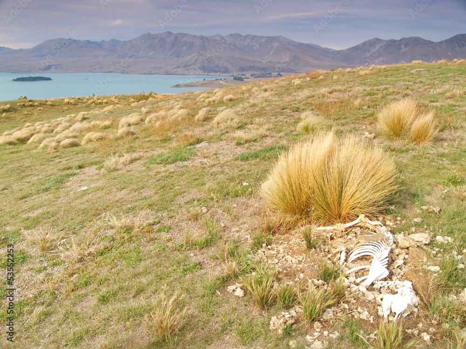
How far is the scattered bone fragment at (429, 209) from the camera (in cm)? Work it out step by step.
Edge pixels: (420, 207), (440, 210)
True size ≈ 27.5 cm
Size in the image = √((440 − 420)² + (210 − 207)²) = 20 px
Focal length ≈ 250 px
Depth = focal length × true size ÷ size in the image = 250 × 27.5 ÷ 20 = 343.8 cm
